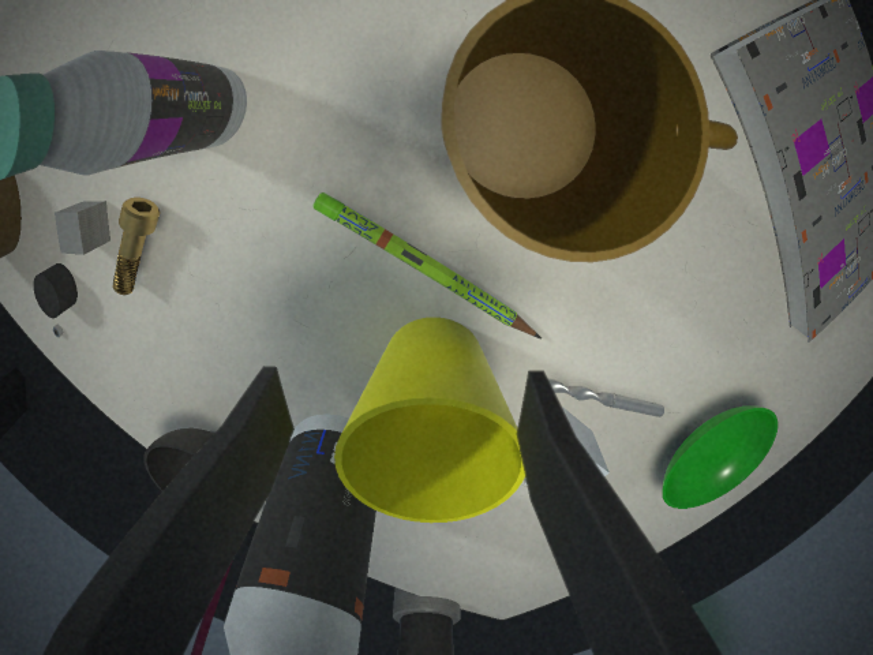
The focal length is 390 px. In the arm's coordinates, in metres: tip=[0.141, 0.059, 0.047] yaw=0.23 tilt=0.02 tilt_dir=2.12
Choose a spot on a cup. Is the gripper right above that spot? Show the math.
Cup: pixel (431, 440)
Going straight down, the gripper lands at: (419, 266)
Gap right in the image ≈ 0.006 m
Gap up in the image ≈ -0.092 m
Image right, in the arm's axes = (cos(yaw), sin(yaw)) = (cos(0.23), sin(0.23)) = (0.974, 0.228)
Image up, in the arm's axes = (-sin(yaw), cos(yaw)) = (-0.228, 0.974)
Move = gap right × image right + gap up × image up = 0.006 × (0.974, 0.228) + (-0.092) × (-0.228, 0.974) = (0.027, -0.088) m
Goal = tip + move = (0.141, 0.059) + (0.027, -0.088) = (0.168, -0.029) m
Distance to move = √(0.027² + (-0.088)²) = 0.092 m
Lined up (within 0.02 m)? 0.092 ≥ 0.02, so no
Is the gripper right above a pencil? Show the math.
Pencil: pixel (420, 261)
Going straight down, the gripper lands at: (419, 266)
Gap right in the image ≈ 0.001 m
Gap up in the image ≈ 0.003 m
Image right, in the arm's axes = (cos(yaw), sin(yaw)) = (cos(0.23), sin(0.23)) = (0.974, 0.228)
Image up, in the arm's axes = (-sin(yaw), cos(yaw)) = (-0.228, 0.974)
Move = gap right × image right + gap up × image up = 0.001 × (0.974, 0.228) + 0.003 × (-0.228, 0.974) = (0.000, 0.003) m
Goal = tip + move = (0.141, 0.059) + (0.000, 0.003) = (0.141, 0.062) m
Distance to move = √(0.000² + 0.003²) = 0.003 m
Lined up (within 0.02 m)? 0.003 < 0.02, so yes
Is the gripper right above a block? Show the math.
Block: pixel (82, 227)
Going straight down, the gripper lands at: (419, 266)
Gap right in the image ≈ -0.205 m
Gap up in the image ≈ 0.041 m
Image right, in the arm's axes = (cos(yaw), sin(yaw)) = (cos(0.23), sin(0.23)) = (0.974, 0.228)
Image up, in the arm's axes = (-sin(yaw), cos(yaw)) = (-0.228, 0.974)
Move = gap right × image right + gap up × image up = -0.205 × (0.974, 0.228) + 0.041 × (-0.228, 0.974) = (-0.209, -0.007) m
Goal = tip + move = (0.141, 0.059) + (-0.209, -0.007) = (-0.068, 0.052) m
Distance to move = √((-0.209)² + (-0.007)²) = 0.209 m
Lined up (within 0.02 m)? 0.209 ≥ 0.02, so no
